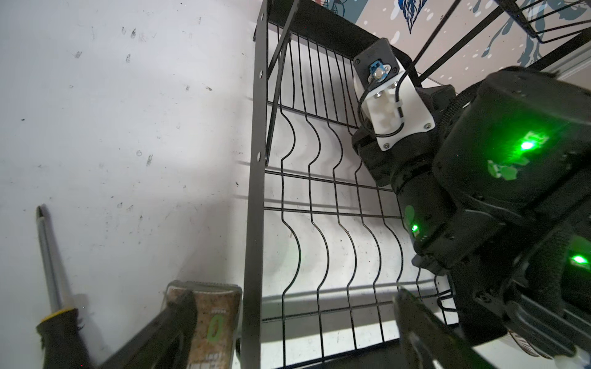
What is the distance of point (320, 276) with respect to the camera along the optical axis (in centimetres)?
22.6

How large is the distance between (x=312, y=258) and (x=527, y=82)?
0.206 meters

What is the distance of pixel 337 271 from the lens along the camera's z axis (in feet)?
0.772

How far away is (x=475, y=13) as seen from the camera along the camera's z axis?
476mm

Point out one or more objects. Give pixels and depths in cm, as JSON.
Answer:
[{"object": "spice jar", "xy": [214, 326], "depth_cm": 13.4}, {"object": "screwdriver", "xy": [52, 271], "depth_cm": 14.4}]

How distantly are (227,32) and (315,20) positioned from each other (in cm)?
13.6

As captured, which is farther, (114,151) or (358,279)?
(358,279)

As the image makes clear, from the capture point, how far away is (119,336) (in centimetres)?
15.0

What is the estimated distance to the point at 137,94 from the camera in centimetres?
21.7

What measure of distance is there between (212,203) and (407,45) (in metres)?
0.602

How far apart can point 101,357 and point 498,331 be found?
0.372 meters

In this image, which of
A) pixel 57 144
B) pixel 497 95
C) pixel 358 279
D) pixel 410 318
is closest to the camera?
pixel 410 318

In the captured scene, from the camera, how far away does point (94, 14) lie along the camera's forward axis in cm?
22.9

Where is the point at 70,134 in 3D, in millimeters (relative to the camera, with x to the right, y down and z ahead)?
(-195, -37, 180)

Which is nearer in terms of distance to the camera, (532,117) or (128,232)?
(532,117)

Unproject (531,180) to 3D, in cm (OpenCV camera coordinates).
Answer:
(12.5, 0.1, 10.9)

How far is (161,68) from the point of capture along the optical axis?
9.43 inches

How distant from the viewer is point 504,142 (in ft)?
0.356
